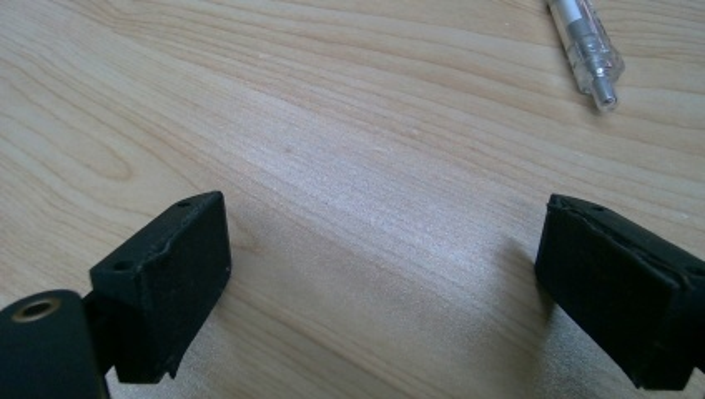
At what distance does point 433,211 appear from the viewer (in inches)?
4.22

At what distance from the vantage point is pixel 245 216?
0.106m

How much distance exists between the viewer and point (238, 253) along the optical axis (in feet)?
0.333

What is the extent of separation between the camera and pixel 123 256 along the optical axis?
0.202 ft

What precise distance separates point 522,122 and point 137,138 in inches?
5.08

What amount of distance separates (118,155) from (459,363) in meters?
0.119

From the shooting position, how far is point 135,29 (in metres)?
0.142

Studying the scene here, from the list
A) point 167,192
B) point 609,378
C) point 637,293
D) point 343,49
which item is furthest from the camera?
point 343,49

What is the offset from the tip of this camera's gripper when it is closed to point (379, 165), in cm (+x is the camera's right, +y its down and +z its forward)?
(0.0, -1.7, 0.2)

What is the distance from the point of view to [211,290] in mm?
83

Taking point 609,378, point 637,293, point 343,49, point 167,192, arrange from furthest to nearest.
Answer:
point 343,49 → point 167,192 → point 609,378 → point 637,293

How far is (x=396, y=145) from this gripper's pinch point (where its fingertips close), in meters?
0.025

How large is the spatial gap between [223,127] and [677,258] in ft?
0.394

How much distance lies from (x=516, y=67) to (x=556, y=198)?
7.2 cm

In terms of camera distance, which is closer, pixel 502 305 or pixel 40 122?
pixel 502 305

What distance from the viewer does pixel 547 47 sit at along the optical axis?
0.138 meters

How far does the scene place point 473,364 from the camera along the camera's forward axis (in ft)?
0.292

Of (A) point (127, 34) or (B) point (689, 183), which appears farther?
(A) point (127, 34)

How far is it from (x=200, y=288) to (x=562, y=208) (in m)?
0.080

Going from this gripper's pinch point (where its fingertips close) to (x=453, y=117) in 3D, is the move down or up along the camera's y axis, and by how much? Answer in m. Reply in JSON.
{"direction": "up", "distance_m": 0.034}

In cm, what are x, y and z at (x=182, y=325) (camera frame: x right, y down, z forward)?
(-3.3, 2.4, 6.9)

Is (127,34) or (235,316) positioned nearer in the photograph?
(235,316)

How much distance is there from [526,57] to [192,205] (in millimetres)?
128

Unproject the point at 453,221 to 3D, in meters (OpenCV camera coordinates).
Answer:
(0.030, 0.007, 0.106)

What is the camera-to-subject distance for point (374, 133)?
0.120 metres

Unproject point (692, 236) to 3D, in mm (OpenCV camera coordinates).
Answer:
(98, 11, 104)

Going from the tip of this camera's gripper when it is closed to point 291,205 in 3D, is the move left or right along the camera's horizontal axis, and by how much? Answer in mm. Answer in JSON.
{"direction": "left", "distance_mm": 27}
